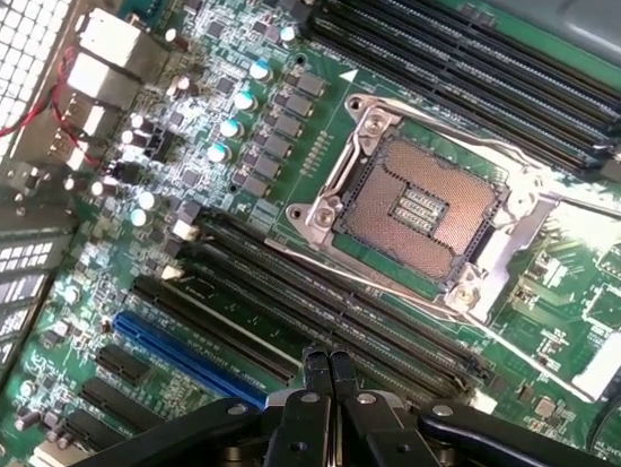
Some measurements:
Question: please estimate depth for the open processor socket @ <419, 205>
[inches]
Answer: 7.8 in from the camera.

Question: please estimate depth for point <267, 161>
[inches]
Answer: 7.9 in from the camera.

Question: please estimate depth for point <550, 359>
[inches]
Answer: 7.7 in from the camera.

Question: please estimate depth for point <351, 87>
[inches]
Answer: 7.9 in from the camera.

